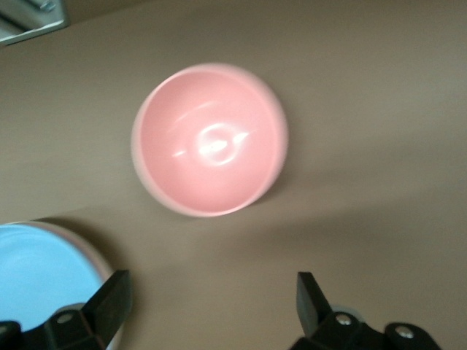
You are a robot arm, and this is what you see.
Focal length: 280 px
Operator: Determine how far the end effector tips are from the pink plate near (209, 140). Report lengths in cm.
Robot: Approx. 16.2cm.
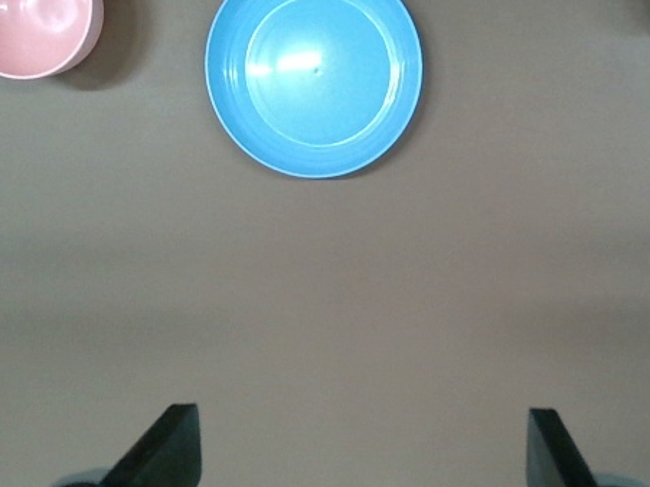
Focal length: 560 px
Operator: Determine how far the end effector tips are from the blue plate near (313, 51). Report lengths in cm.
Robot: Approx. 42.3cm.
